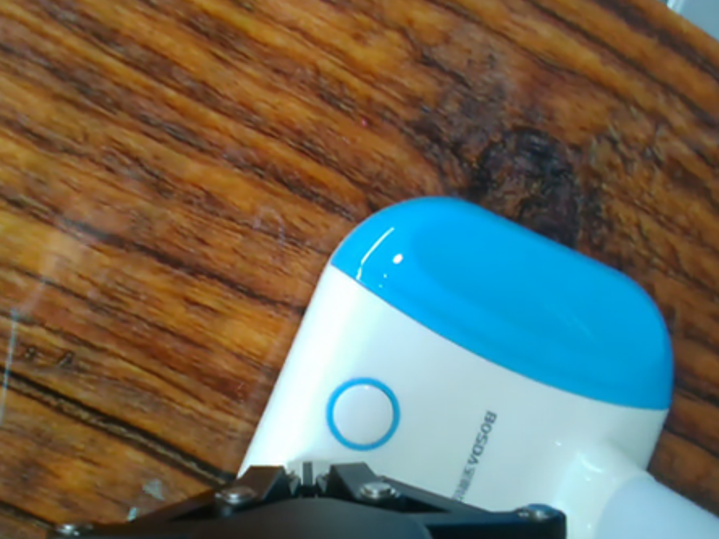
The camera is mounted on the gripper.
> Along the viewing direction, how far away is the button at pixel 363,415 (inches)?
10.3 inches
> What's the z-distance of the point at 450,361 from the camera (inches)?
10.5 inches
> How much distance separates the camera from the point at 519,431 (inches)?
10.8 inches
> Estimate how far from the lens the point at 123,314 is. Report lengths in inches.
10.4 inches
